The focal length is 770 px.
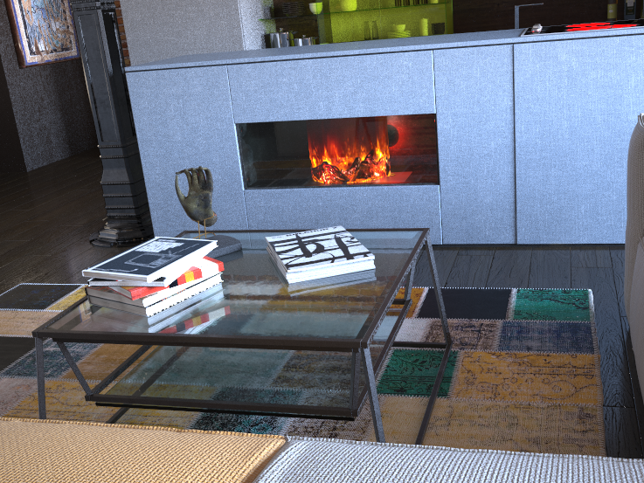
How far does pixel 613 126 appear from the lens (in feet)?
9.68

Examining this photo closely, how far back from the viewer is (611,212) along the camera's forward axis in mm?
3053

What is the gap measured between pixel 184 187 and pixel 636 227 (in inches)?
81.8

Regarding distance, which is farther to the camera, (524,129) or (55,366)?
(524,129)

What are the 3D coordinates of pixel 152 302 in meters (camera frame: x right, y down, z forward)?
(-0.38, 0.14, 1.75)

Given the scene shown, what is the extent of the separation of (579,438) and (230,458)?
97 cm

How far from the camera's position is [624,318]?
244cm

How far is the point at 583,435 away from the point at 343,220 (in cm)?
175

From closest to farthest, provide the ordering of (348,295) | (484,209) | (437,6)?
(348,295) → (484,209) → (437,6)

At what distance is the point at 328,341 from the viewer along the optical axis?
152 cm

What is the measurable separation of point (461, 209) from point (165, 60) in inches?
61.3

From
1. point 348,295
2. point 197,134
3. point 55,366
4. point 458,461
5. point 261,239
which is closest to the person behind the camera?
point 458,461

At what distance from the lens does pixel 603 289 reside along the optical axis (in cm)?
268

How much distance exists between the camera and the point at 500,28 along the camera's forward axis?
5.80m

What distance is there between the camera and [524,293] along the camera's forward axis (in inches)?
106

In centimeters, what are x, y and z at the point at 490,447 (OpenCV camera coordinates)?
(40, 49, 181)

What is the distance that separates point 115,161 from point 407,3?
2.73 metres

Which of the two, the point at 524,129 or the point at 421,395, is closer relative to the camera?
the point at 421,395

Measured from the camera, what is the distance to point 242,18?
5.65 meters

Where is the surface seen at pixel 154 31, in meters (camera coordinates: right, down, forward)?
(-1.24, -1.55, 5.85)

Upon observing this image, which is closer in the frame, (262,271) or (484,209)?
(262,271)

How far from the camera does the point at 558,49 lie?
2925 millimetres

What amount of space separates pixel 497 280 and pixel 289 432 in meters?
1.21
